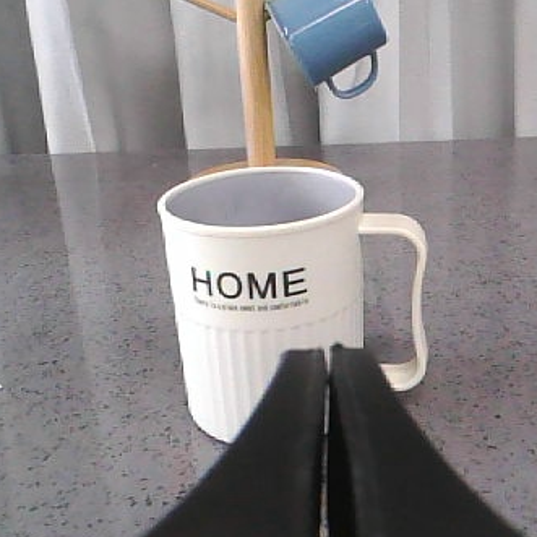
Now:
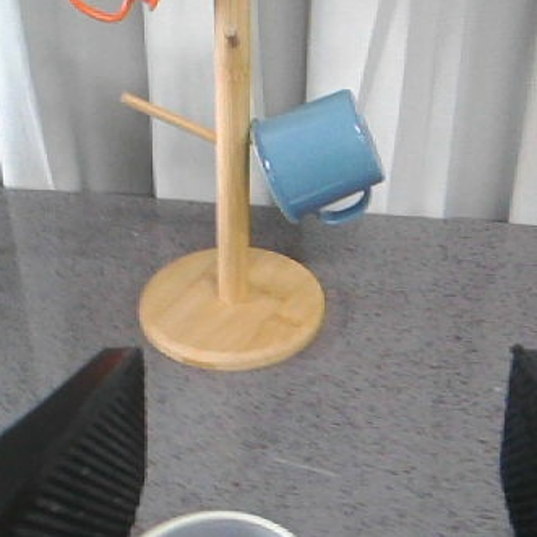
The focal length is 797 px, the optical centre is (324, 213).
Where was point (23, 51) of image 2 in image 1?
[66, 13]
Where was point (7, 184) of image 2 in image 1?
[53, 150]
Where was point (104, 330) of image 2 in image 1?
[147, 213]
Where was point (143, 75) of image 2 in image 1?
[170, 45]
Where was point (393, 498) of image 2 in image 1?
hidden
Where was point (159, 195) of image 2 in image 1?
[190, 147]
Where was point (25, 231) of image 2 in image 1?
[70, 173]
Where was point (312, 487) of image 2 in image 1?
hidden
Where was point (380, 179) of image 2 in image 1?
[384, 37]
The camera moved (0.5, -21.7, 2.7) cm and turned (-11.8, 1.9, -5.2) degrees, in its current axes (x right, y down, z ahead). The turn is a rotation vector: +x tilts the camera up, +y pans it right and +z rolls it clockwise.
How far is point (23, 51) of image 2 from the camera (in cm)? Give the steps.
Same point in image 1: (66, 13)
Lens distortion: small
Corrected for the turn = (66, 13) rotated by (11.8, -1.9, 5.2) degrees = (43, -204)
Shift in y = -204 - 51 = -255 px
Pixels from centre = -204 - 213 = -417 px
Depth = (focal length * move down - pixels from centre * move ahead) / shift = (797 * (-21.7) - (-417) * 2.7) / (-255) = (-17294.9 - (-1125.9)) / (-255) = -16169 / (-255) = 63.4 cm
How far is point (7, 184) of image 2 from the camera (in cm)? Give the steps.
Same point in image 1: (53, 150)
Lens distortion: small
Corrected for the turn = (53, 150) rotated by (11.8, -1.9, 5.2) degrees = (26, -49)
Shift in y = -49 - 184 = -233 px
Pixels from centre = -49 - 213 = -262 px
Depth = (focal length * move down - pixels from centre * move ahead) / shift = (797 * (-21.7) - (-262) * 2.7) / (-233) = (-17294.9 - (-707.4)) / (-233) = -16587.5 / (-233) = 71.2 cm
